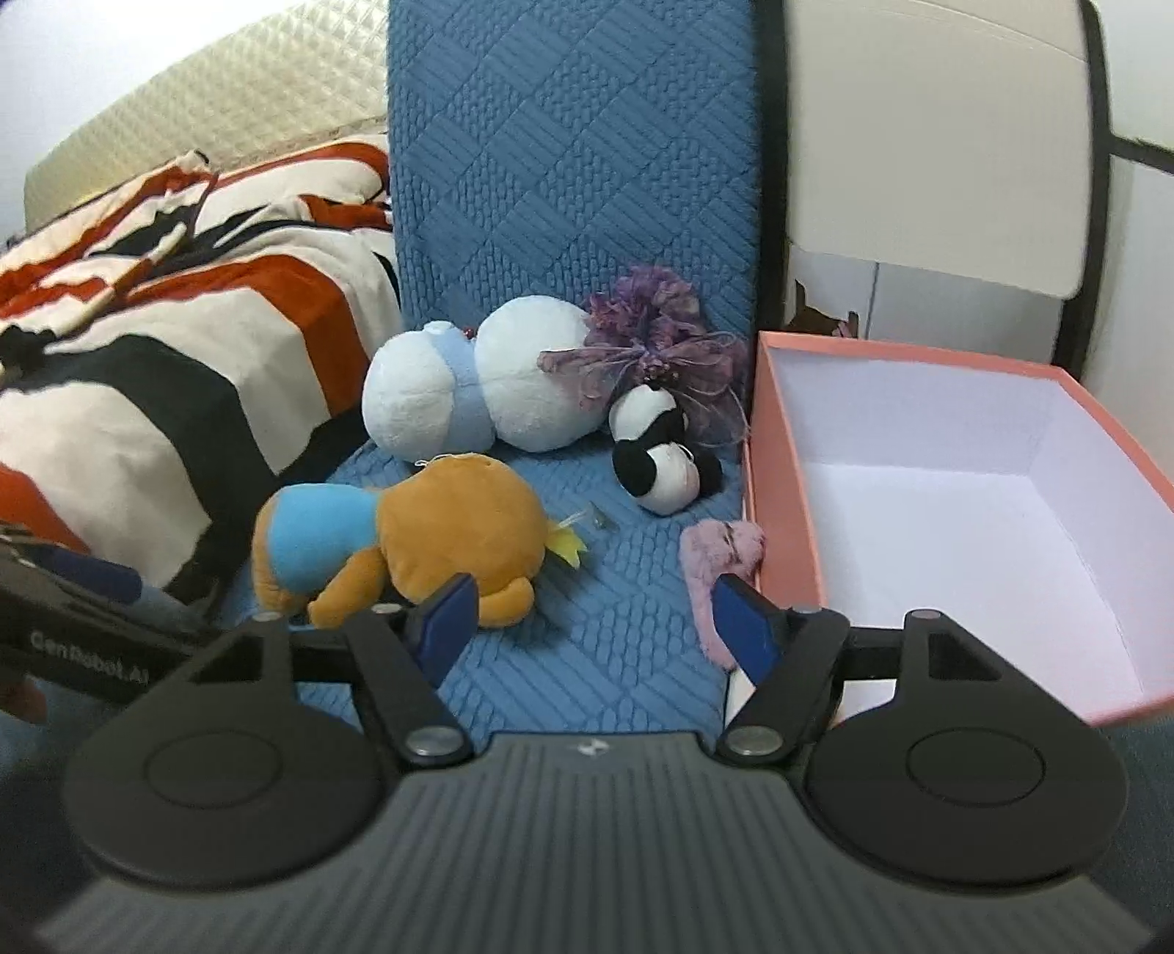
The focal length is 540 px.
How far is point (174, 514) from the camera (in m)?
0.307
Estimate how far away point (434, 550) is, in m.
0.283
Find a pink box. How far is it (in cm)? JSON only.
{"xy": [976, 488], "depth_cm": 40.1}
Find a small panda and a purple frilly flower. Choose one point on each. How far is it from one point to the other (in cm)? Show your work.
Small panda: pixel (666, 472), depth ≈ 37.7 cm
Purple frilly flower: pixel (646, 336), depth ≈ 43.5 cm
Difference in the image plane ≈ 10.9 cm
Depth difference = 43.5 - 37.7 = 5.8 cm
Total distance = sqrt(difference in the image plane^2 + depth difference^2) = sqrt(10.9^2 + 5.8^2) = 12.3 cm
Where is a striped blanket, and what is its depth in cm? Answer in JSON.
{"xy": [193, 329], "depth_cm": 38.2}
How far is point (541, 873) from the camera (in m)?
0.037
